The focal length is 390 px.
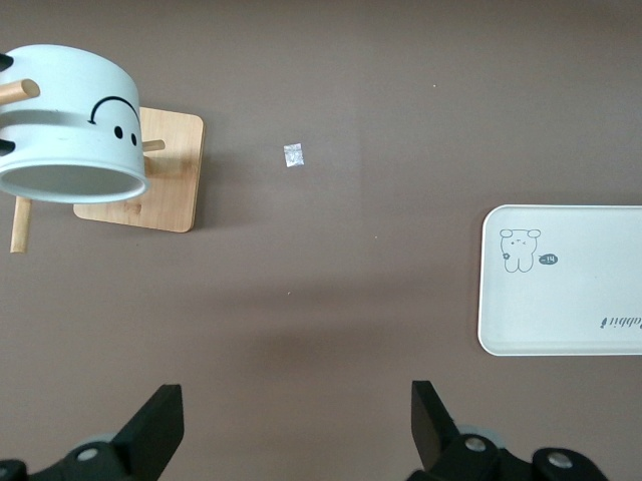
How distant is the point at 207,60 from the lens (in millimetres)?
527

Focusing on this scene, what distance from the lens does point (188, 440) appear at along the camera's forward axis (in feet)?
1.87

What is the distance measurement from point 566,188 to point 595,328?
0.21 metres

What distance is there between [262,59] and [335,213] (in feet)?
0.77

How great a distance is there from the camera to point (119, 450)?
0.365ft

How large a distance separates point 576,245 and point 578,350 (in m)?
0.16

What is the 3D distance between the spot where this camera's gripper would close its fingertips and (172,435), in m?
0.05

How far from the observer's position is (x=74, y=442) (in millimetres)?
567

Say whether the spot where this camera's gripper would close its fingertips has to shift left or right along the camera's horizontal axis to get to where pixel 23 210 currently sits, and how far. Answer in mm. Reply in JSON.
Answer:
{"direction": "left", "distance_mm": 224}

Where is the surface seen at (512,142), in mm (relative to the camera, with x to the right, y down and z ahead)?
(266, -145, 547)

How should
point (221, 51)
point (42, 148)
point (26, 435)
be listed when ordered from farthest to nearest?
1. point (26, 435)
2. point (221, 51)
3. point (42, 148)

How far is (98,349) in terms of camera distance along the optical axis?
0.56 metres

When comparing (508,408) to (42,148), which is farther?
(508,408)

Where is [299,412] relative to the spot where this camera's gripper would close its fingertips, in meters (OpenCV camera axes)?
(-0.026, 0.185, 0.408)

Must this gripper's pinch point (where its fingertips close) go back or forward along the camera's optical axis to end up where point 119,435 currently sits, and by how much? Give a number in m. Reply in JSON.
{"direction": "back", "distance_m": 0.051}

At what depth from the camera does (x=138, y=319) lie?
55.4 centimetres

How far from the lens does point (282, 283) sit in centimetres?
55.5

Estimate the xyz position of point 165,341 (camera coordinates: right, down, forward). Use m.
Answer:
(-0.229, 0.139, 0.558)

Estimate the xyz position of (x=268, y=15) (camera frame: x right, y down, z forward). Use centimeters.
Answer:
(-7.6, -31.2, 52.4)

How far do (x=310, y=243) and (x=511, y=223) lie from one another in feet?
0.95

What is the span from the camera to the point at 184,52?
52.5cm

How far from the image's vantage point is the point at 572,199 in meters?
0.56

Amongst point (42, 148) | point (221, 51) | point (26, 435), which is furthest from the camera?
point (26, 435)

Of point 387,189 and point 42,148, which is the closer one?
point 42,148

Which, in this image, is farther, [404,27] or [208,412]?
[208,412]

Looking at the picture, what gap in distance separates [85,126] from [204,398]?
436 millimetres

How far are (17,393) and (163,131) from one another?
0.43 metres
